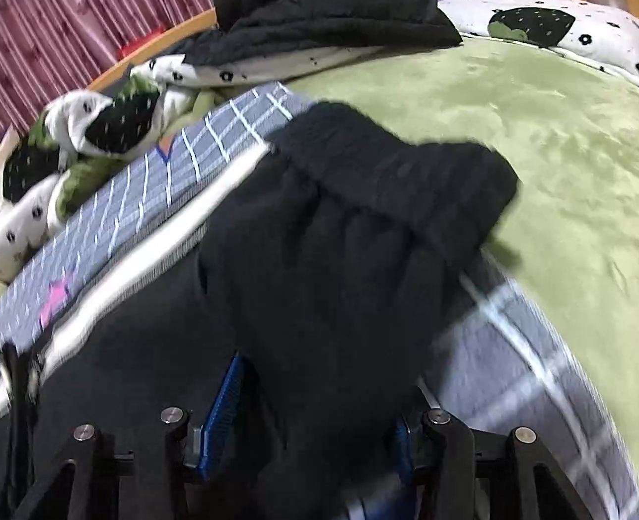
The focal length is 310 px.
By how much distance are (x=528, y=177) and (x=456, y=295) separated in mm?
105

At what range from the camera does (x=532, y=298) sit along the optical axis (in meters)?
0.108

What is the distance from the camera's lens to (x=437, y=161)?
107 mm

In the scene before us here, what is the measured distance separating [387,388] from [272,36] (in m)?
0.580

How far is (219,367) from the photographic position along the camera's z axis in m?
0.125

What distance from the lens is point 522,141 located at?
18.1 cm

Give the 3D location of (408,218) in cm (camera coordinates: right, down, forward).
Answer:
(3.1, -1.4, 10.2)

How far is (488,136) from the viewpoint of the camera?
0.197 meters

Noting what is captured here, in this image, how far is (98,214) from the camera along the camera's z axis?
0.396m

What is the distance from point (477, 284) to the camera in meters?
0.120

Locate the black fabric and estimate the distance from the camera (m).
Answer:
(322, 299), 0.108 m

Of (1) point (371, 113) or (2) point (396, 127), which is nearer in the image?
(2) point (396, 127)

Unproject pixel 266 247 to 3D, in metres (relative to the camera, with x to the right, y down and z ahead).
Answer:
(-0.022, -0.005, 0.127)

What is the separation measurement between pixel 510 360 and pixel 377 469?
63mm

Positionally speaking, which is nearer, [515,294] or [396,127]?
[515,294]

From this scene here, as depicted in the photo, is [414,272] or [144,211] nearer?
[414,272]

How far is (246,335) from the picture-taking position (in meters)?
0.119

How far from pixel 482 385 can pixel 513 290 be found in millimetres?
43

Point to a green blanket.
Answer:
(571, 140)
